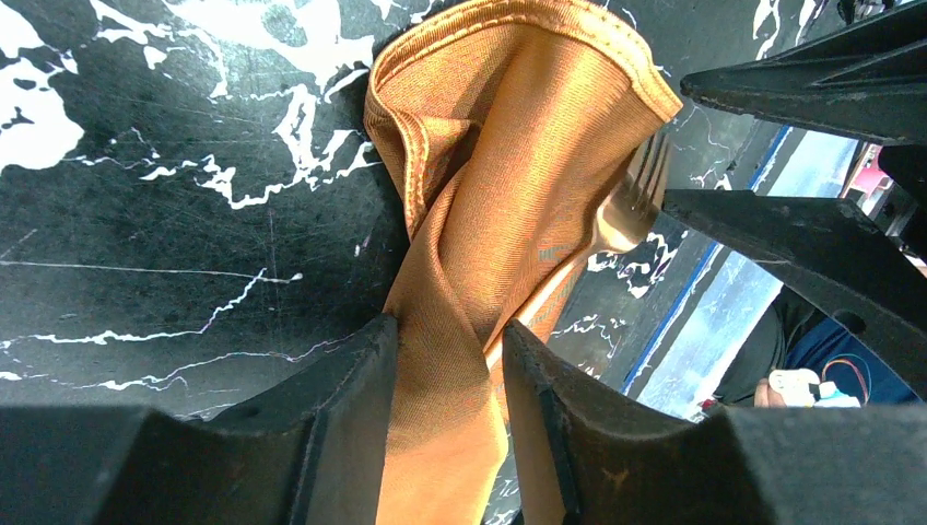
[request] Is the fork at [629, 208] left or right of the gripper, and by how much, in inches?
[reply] Right: 2.7 in.
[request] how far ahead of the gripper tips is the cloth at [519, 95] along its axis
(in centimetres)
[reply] 2.3 cm.
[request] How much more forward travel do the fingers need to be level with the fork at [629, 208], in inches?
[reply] 2.0 in.
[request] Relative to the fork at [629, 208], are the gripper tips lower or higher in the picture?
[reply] Lower.
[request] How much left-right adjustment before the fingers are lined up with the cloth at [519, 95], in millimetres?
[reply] Right: 18 mm.
